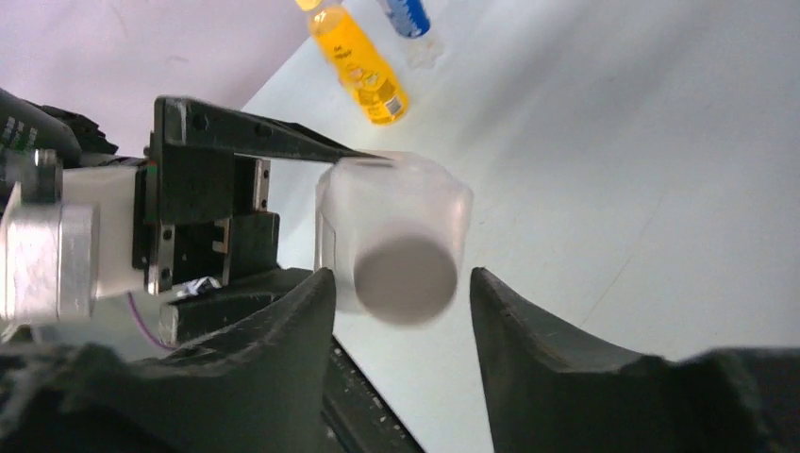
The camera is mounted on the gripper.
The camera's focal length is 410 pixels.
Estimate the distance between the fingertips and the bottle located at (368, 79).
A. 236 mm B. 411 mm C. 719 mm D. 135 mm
B

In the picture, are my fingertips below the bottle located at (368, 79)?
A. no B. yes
B

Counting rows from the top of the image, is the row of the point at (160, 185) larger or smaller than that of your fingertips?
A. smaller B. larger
A

